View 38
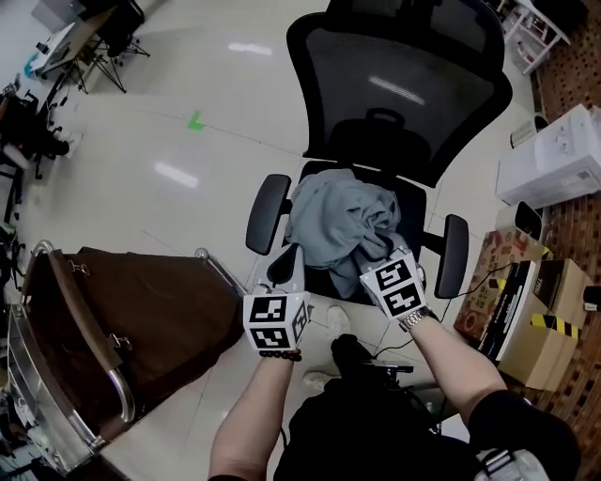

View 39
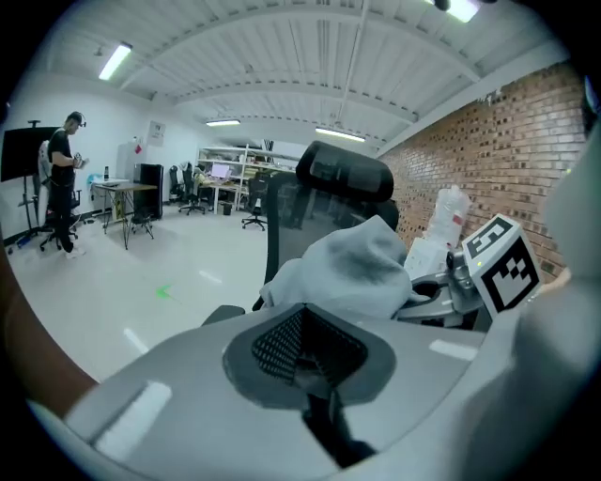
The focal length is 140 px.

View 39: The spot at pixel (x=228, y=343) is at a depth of 54 millimeters.
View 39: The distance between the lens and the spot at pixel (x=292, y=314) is 85 millimeters.
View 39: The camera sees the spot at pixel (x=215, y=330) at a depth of 61 millimeters.
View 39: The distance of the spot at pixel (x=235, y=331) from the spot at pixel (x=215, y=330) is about 12 millimeters.
